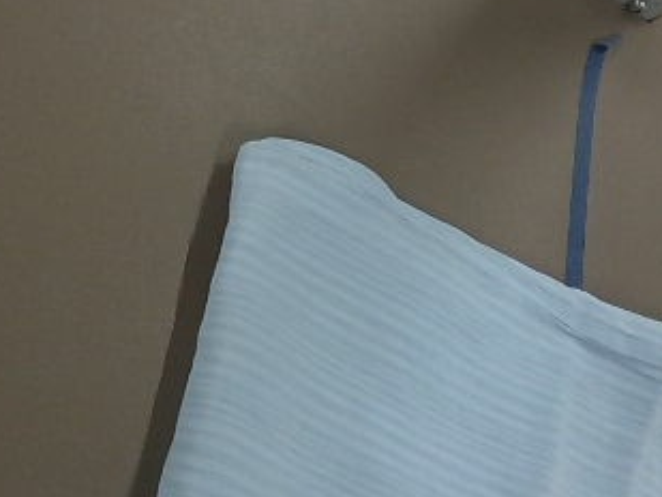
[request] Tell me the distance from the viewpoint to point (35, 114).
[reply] 31.8 cm
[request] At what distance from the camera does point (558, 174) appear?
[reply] 45.8 cm
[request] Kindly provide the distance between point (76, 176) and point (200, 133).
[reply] 5.2 cm
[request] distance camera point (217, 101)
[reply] 36.1 cm
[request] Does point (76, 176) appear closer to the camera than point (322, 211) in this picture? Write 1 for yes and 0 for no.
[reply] 1
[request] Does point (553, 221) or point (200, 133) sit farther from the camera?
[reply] point (553, 221)
